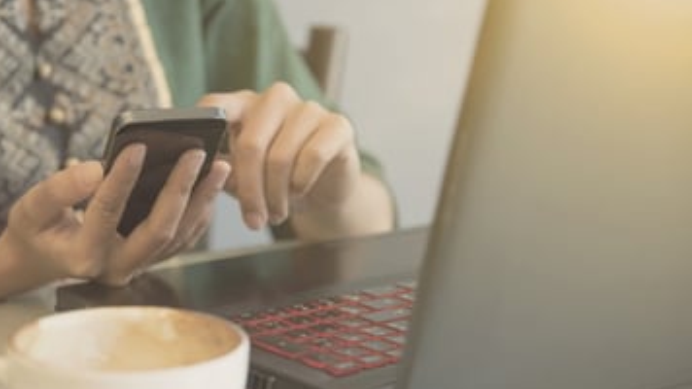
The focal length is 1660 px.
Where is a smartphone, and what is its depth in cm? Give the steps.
Location: (162, 148)
Opposite edges: (119, 222), (218, 107)
Size in pixels = sqrt((218 - 119)^2 + (222 - 107)^2) = 152 px
True size: about 9.0 cm
Distance = focal length * true size / size in pixels = 1660 * 9.0 / 152 = 98.3 cm
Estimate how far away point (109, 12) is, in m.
1.36
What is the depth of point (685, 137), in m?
0.80
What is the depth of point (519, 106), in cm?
73.5
